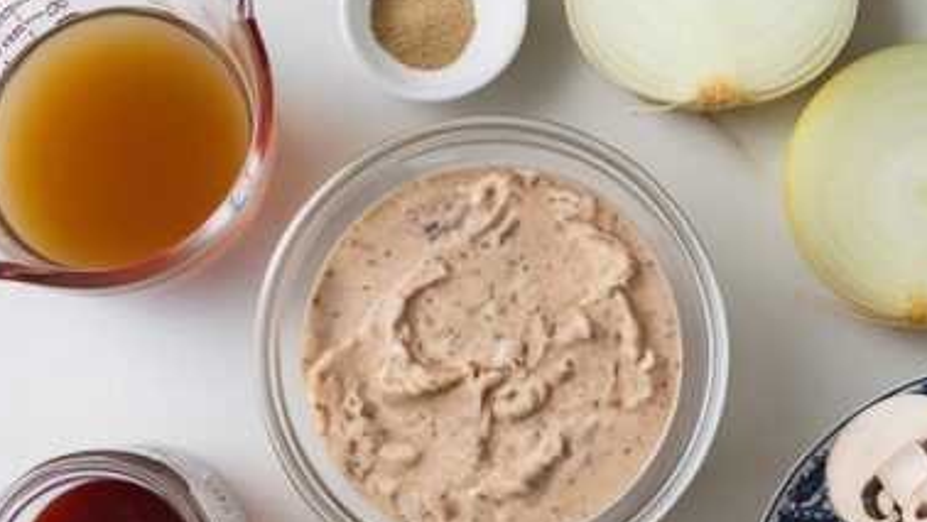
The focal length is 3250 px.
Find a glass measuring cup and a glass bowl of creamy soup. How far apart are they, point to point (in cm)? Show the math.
Glass measuring cup: at (30, 18), depth: about 99.4 cm
Glass bowl of creamy soup: at (494, 354), depth: about 97.5 cm
Offset across the image: about 17.4 cm
Depth offset = 99.4 - 97.5 = 1.9 cm
Total distance = sqrt(offset across the image^2 + depth offset^2) = sqrt(17.4^2 + 1.9^2) = 17.5 cm
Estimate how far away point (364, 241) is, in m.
0.987
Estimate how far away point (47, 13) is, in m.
0.996
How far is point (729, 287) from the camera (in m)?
1.016
